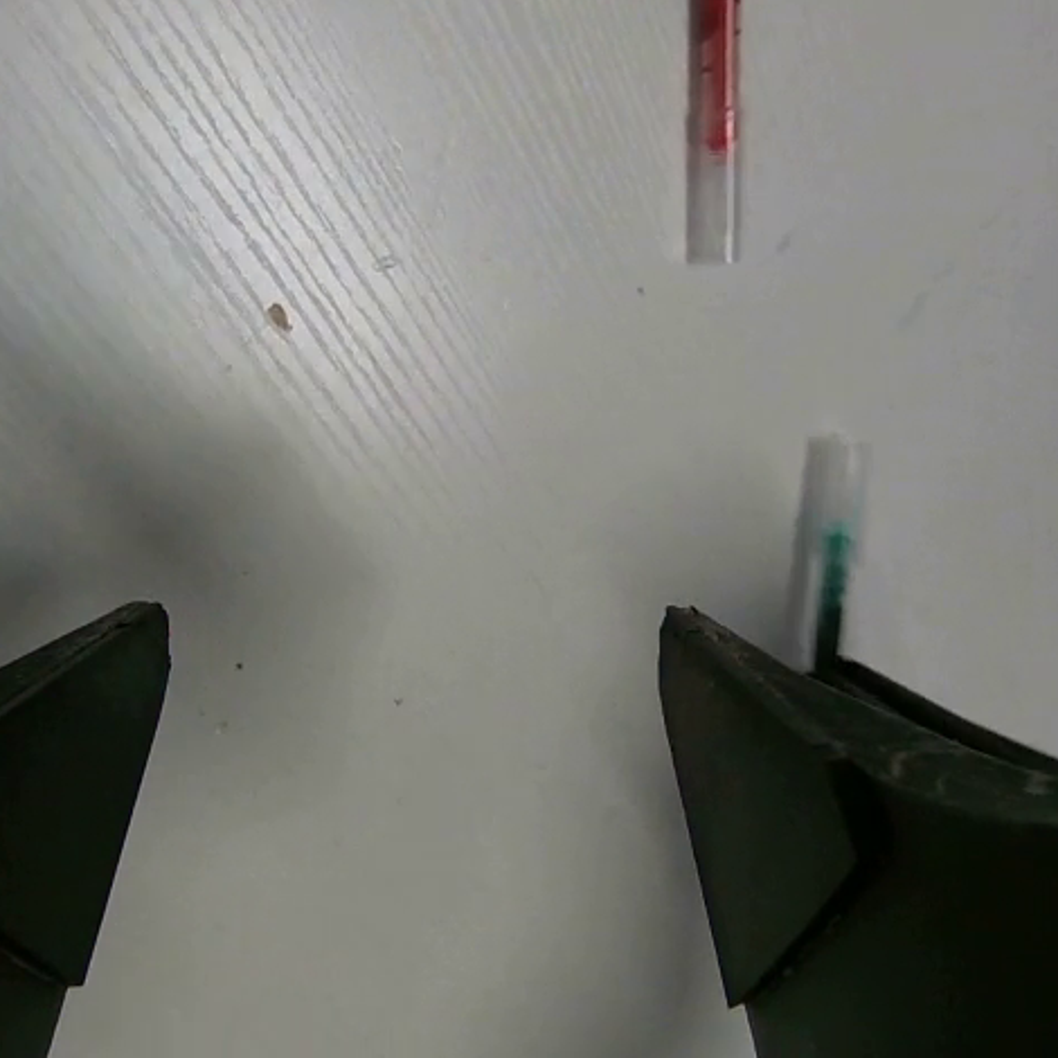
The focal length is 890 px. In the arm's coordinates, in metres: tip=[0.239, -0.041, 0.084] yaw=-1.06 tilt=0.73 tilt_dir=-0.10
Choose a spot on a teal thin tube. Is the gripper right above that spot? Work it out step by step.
Teal thin tube: pixel (834, 559)
Spot straight below the gripper: (277, 509)
Offset right in the picture ≈ 0.195 m
Offset up in the picture ≈ -0.044 m
Picture right, in the arm's axes = (cos(yaw), sin(yaw)) = (cos(-1.06), sin(-1.06)) = (0.489, -0.872)
Picture up, in the arm's axes = (-sin(yaw), cos(yaw)) = (0.872, 0.489)
Move = offset right × picture right + offset up × picture up = 0.195 × (0.489, -0.872) + (-0.044) × (0.872, 0.489) = (0.057, -0.192) m
New position = tip + move = (0.239, -0.041) + (0.057, -0.192) = (0.296, -0.233) m
Distance to move = √(0.057² + (-0.192)²) = 0.200 m
Lined up (within 0.02 m)? 0.200 ≥ 0.02, so no
